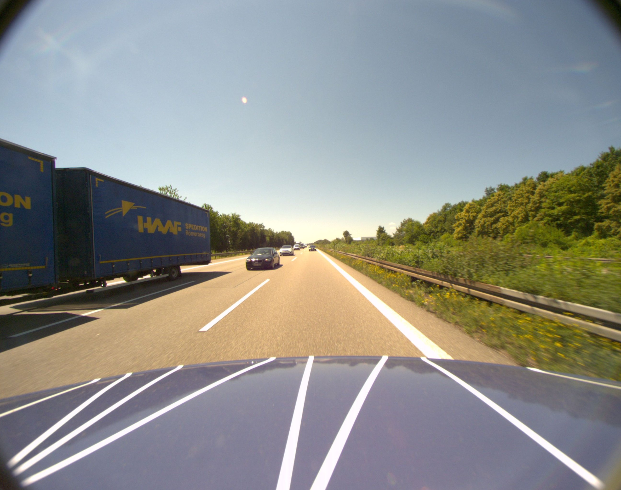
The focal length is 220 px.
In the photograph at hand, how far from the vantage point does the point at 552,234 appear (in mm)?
27105

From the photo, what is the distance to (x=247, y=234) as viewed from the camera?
59.3m

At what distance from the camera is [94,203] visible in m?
6.61

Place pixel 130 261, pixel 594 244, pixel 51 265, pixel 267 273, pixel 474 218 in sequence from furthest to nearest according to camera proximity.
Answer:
pixel 474 218 > pixel 594 244 > pixel 267 273 > pixel 130 261 > pixel 51 265

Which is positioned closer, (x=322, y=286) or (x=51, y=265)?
(x=51, y=265)

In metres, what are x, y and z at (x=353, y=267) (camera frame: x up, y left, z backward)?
(-1.24, -2.60, -13.65)

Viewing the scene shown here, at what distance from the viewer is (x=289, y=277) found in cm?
1124

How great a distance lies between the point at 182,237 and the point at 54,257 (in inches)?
221

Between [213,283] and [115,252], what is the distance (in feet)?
12.5

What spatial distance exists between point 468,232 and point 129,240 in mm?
62555

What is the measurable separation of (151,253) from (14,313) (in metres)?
3.70

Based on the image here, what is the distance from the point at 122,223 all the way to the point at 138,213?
92 cm

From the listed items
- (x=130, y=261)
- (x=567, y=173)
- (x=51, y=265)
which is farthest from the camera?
(x=567, y=173)

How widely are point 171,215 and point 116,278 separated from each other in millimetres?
3907

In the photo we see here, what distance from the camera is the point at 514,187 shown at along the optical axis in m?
43.0

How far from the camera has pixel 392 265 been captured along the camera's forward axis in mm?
8908

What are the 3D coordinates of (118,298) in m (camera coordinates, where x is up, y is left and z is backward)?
(-1.78, 6.76, -7.62)

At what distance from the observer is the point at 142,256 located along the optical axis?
8432mm

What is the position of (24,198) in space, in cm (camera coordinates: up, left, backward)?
(111, 654, -497)

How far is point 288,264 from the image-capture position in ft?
59.2

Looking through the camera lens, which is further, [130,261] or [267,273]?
[267,273]

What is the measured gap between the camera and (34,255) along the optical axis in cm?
512

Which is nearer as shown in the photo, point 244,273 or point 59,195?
point 59,195
